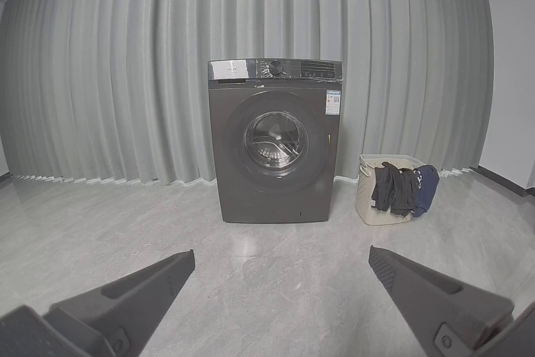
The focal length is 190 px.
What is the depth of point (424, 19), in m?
1.080
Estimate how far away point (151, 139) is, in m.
1.297
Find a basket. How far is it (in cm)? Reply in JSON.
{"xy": [370, 214], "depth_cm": 93.6}
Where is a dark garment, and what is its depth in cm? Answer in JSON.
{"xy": [427, 177], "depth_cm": 80.6}
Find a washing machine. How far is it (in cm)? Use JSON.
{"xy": [274, 108], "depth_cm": 77.3}
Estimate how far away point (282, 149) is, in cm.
84.8
